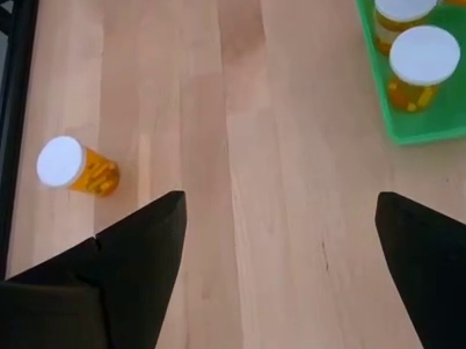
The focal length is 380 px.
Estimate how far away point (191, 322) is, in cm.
31.3
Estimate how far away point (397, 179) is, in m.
0.310
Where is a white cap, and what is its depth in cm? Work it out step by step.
Pixel: (426, 51)
Edge pixels: (390, 55), (459, 55)
Size in pixels = 459 - 390 = 69 px
Real size ≈ 4.6 cm
Depth = focal length · real size / size in pixels = 380 · 4.6 / 69 = 25.3 cm
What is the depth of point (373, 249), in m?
0.297
